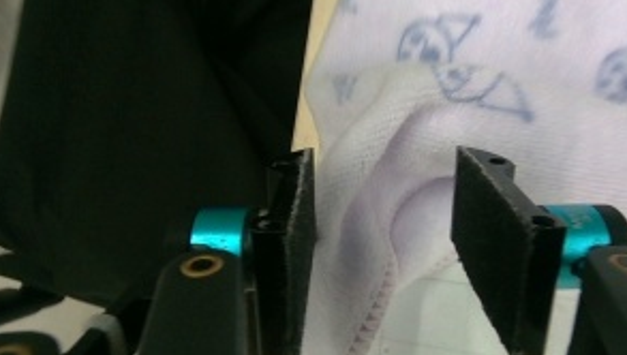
The depth of the towel at (578,54) is 137 mm.
Looking through the camera, point (606,323) is about 61 mm away.
Going straight from the towel at (578,54) to point (576,232) covers 85 mm.
Seen from the camera, point (576,232) lies at a depth of 77 mm.
The range from the camera to point (50,157) is 289 mm.
In terms of distance to the camera, between point (416,176) and point (35,204) the larger belongs to point (35,204).
The z-distance from the camera to point (345,199) is 123 mm.
